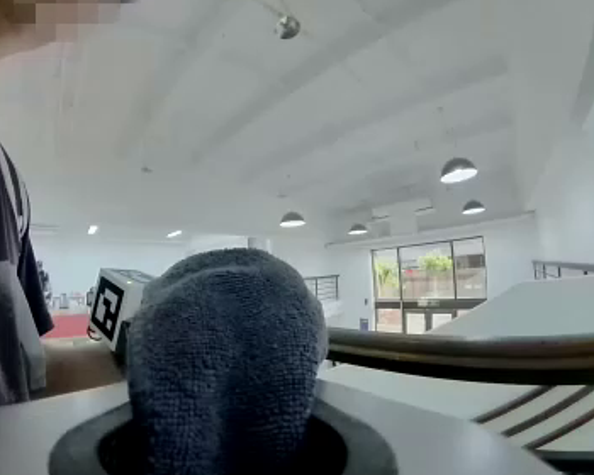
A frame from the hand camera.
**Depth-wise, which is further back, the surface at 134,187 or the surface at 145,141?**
The surface at 134,187

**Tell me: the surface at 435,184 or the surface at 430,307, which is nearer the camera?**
The surface at 435,184

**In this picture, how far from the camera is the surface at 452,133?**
Around 4.39 m

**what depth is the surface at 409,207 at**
Around 6.33 m

